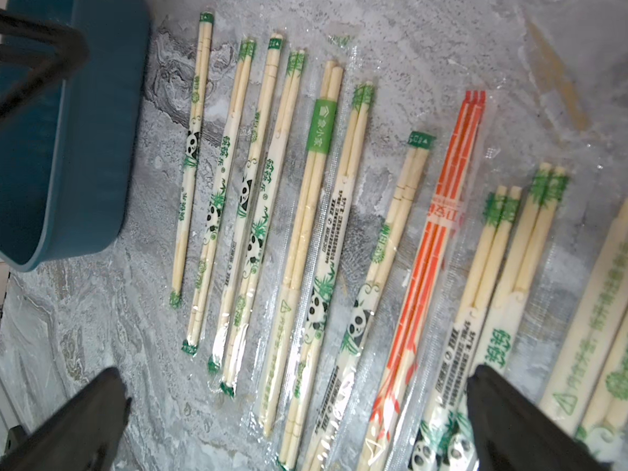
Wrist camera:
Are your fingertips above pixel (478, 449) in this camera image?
Yes.
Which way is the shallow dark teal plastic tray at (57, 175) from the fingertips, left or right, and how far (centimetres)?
Left: 17.7 cm.
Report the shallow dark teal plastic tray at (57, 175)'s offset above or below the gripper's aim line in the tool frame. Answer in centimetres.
Down: 2.2 cm.
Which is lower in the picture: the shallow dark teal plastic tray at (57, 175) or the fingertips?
The fingertips.
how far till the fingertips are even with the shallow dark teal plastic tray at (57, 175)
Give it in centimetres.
16.9 cm.
